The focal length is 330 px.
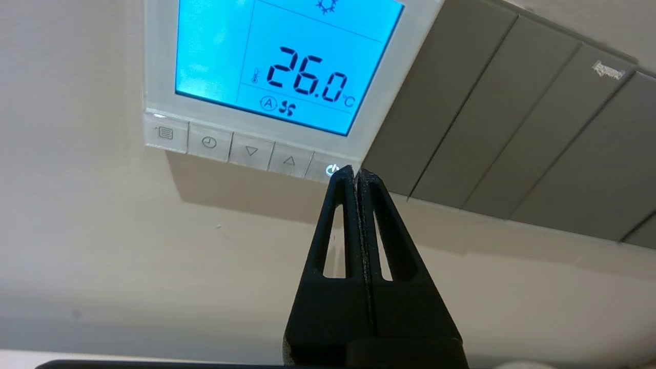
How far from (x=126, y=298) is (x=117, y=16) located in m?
0.183

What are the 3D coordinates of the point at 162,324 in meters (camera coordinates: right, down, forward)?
(-0.125, 0.101, 0.248)

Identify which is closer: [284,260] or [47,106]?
[47,106]

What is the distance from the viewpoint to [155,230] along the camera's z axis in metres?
0.183

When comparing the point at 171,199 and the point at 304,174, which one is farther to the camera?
the point at 171,199

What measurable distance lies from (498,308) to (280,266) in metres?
0.180

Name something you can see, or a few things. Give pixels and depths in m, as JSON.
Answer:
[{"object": "panel", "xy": [287, 67], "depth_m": 0.114}]

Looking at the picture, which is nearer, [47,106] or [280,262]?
[47,106]

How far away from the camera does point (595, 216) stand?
0.179 m

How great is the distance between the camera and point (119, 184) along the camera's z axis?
0.527ft

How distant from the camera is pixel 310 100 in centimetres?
12.2

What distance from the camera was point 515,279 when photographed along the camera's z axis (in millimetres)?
237

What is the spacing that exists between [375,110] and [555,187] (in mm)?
104

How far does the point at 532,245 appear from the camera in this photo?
0.212 meters

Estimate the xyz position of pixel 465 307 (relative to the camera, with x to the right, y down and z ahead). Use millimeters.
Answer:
(106, 92, 258)

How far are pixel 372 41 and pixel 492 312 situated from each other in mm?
245

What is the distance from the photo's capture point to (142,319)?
0.790ft

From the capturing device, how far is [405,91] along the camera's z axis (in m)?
0.127
